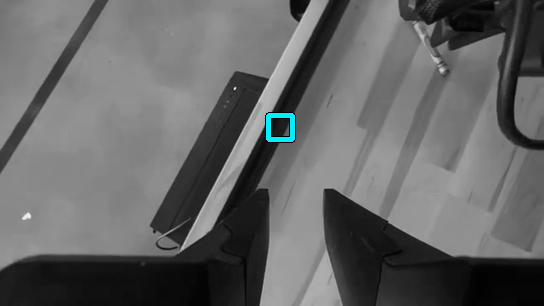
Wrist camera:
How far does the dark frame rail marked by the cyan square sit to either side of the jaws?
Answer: 0.3 centimeters to the left.
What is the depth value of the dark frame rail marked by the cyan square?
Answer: 31.2 centimeters.
